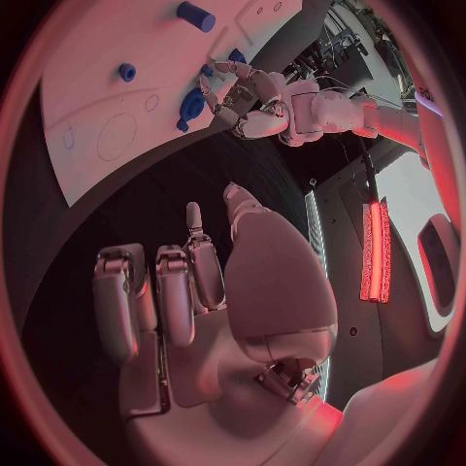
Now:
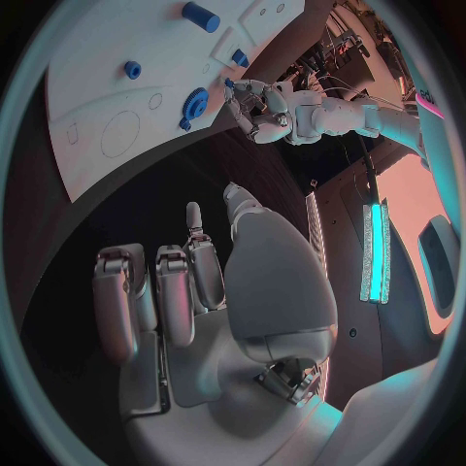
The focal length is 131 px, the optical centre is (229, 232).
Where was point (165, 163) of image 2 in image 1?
[163, 165]
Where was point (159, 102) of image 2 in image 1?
[156, 104]
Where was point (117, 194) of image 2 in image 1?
[116, 197]
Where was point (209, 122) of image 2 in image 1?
[207, 123]
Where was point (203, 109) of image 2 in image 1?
[200, 109]
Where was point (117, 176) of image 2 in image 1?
[115, 178]
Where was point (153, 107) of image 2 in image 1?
[150, 109]
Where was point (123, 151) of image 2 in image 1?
[121, 154]
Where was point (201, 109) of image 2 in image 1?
[198, 109]
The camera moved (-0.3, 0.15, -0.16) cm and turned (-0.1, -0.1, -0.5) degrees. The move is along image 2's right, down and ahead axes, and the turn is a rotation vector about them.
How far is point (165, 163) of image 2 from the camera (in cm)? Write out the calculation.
In image 1: (163, 165)
Lens distortion: too large to triangulate
Depth by eye ≈ 31.8 cm
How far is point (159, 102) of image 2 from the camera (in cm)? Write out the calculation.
In image 1: (156, 104)
Lens distortion: too large to triangulate
Depth by eye ≈ 14.4 cm
